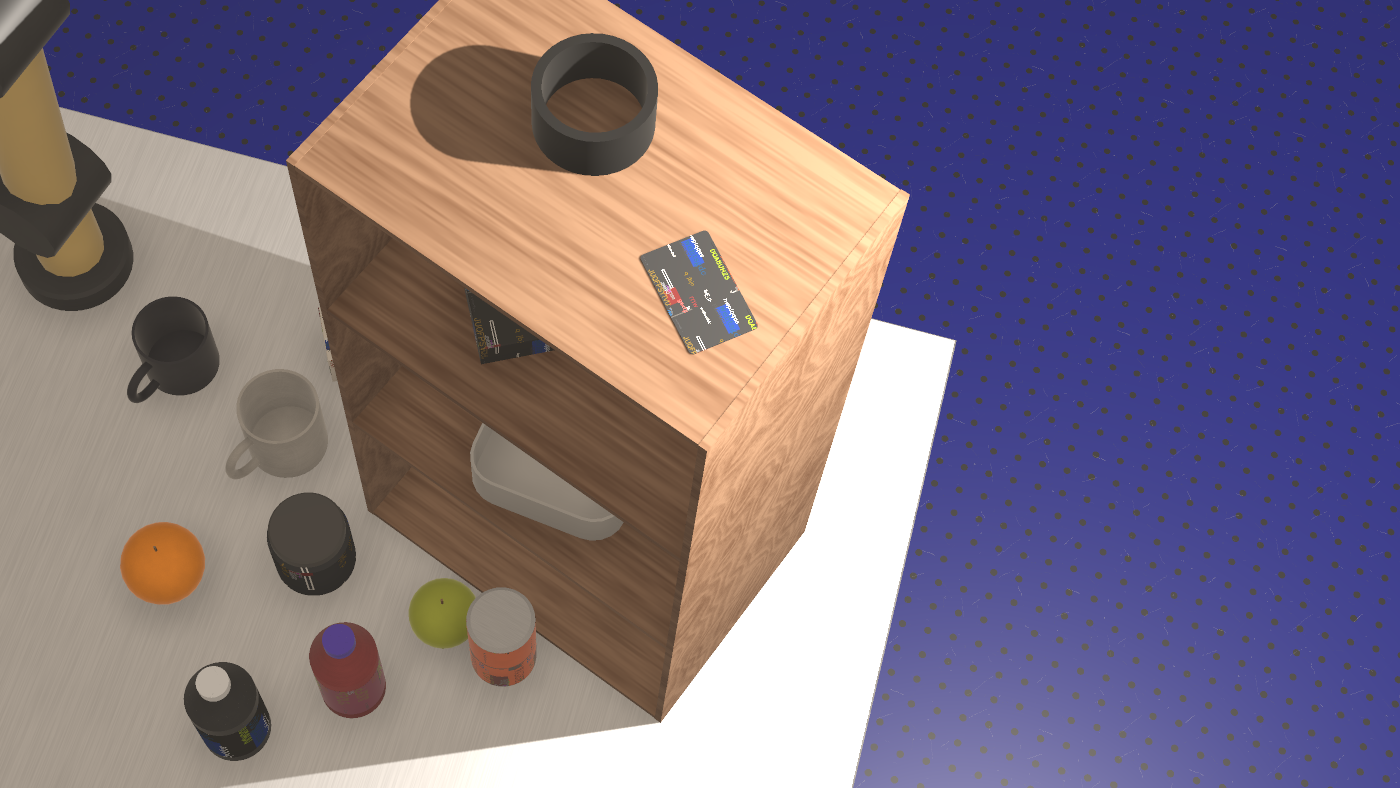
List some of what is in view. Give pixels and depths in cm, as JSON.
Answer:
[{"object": "mug", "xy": [173, 349], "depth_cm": 221.3}, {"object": "bottle", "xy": [348, 669], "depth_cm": 195.6}]

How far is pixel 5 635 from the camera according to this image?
81.88 inches

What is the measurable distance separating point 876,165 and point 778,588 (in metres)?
1.19

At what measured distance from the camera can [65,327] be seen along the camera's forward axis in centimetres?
222.0

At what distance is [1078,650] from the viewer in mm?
2894

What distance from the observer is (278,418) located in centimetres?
218.8

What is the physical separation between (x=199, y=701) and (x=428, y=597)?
24.9 cm

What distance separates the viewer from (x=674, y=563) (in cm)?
189.8

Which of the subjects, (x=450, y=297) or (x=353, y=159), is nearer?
(x=353, y=159)

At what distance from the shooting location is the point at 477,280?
1477 millimetres

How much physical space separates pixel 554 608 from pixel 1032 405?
1.14 meters

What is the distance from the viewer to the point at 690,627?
1870 millimetres

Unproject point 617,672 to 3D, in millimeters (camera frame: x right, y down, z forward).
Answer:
(-83, 280, 2096)

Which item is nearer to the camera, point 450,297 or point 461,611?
point 450,297

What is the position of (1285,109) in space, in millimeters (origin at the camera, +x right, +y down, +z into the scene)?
(921, -448, 3279)

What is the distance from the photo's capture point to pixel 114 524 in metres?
2.13

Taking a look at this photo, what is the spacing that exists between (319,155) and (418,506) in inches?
27.80

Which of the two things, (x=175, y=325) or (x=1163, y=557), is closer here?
(x=175, y=325)
